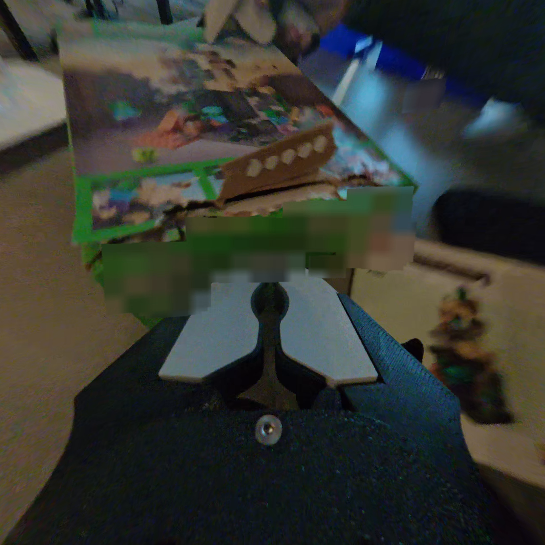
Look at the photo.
1. Which is closer to the camera if you compare the spot at (540, 489) and the spot at (2, 446)? Answer in a sentence.
Of the spot at (2, 446) and the spot at (540, 489), the one nearer the lens is the spot at (2, 446).
2. Based on this photo, what's the distance between the spot at (488, 36) and the spot at (303, 520)? Answer in a sentence.
From the spot at (488, 36) to the spot at (303, 520) it is 39.5 cm.
3. Estimate depth: the spot at (69, 132). Answer in a sentence.
The depth of the spot at (69, 132) is 12.4 cm.
4. Compute the norm of the vector from the spot at (69, 132) to the spot at (23, 1). Answer in a sentence.
As the crow flies, the spot at (69, 132) to the spot at (23, 1) is 377.2 cm.
5. Distance of the spot at (507, 236) relative to the spot at (2, 446)? Answer in a sentence.
The direct distance between the spot at (2, 446) and the spot at (507, 236) works out to 44.8 cm.
6. Depth to the spot at (488, 36), please. Answer in a sentence.
The distance between the lens and the spot at (488, 36) is 22.7 cm.
7. Where along the depth axis is the spot at (507, 236), counting from the camera? Answer in a sentence.
The spot at (507, 236) is at a depth of 24.7 cm.
8. depth from camera for the spot at (303, 520)
Answer in a sentence.
The spot at (303, 520) lies at roughly 3.8 cm from the camera.
